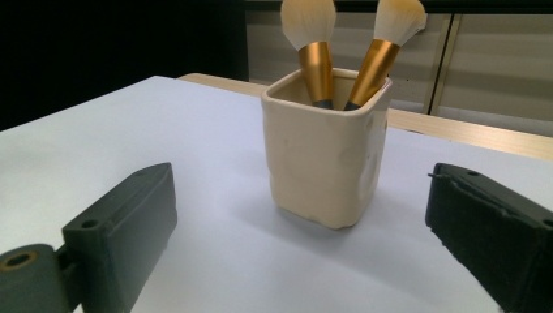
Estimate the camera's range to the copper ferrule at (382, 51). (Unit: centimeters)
The copper ferrule at (382, 51) sits about 19.1 cm away.
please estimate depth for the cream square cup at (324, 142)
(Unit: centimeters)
18.7 cm.
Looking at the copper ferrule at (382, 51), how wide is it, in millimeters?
My estimate is 18 mm.
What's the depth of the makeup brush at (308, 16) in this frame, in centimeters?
It's roughly 21.5 cm from the lens.
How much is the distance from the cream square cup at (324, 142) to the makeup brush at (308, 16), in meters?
Around 0.102 m, point to point.
